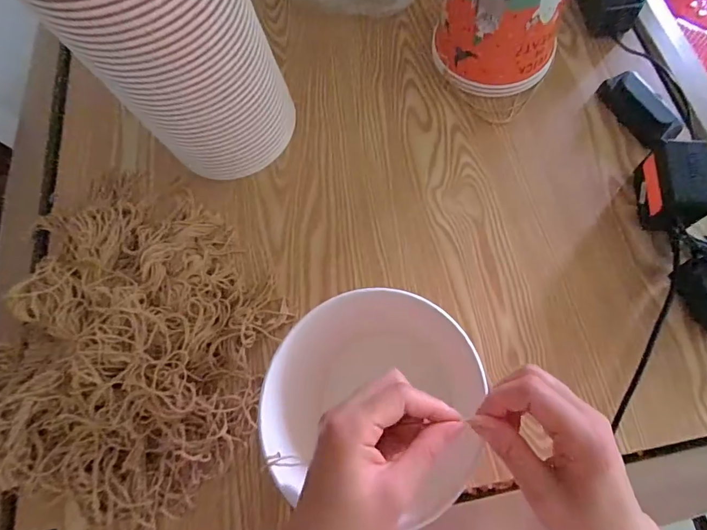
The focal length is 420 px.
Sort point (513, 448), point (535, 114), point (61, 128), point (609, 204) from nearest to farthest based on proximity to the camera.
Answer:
point (513, 448), point (609, 204), point (535, 114), point (61, 128)

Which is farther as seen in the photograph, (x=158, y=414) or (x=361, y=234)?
(x=361, y=234)

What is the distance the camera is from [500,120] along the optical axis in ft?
1.655

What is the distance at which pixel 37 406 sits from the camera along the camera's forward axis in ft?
1.383

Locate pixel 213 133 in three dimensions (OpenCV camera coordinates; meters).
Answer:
(-0.156, -0.151, 0.479)

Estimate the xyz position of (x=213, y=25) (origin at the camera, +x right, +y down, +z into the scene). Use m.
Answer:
(-0.136, -0.238, 0.406)

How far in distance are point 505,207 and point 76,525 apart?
0.528 metres

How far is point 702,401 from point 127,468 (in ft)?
1.796

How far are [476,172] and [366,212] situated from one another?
0.470 feet

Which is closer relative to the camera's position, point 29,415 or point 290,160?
point 29,415

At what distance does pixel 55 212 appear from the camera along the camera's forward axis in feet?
1.704

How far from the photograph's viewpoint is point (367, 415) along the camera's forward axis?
24.3 centimetres

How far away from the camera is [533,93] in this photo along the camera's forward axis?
50.5 centimetres

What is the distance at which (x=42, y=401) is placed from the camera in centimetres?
42.4

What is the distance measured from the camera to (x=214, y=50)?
0.423m

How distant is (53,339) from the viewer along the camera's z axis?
42.9 centimetres

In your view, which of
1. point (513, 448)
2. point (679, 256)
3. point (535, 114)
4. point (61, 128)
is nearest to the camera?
point (513, 448)

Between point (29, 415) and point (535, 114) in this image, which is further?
point (535, 114)

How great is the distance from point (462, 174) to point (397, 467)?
0.350 meters

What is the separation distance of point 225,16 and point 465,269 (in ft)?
1.180

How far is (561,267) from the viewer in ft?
1.459

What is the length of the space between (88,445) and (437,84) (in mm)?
548

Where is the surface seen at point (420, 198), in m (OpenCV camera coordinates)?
(0.083, -0.082, 0.488)
